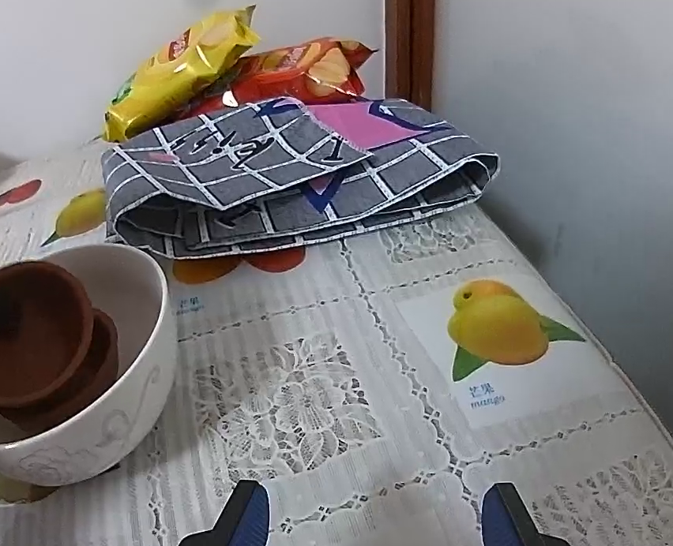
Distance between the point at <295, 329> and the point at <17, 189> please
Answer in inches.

Approx. 16.5 in

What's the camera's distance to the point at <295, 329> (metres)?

Approx. 0.252 m

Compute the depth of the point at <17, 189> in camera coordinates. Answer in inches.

Approx. 18.1 in

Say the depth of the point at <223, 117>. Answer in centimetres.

Approx. 38.8 cm

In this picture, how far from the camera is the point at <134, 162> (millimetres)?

Approx. 317 mm

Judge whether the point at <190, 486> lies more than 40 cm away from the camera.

No

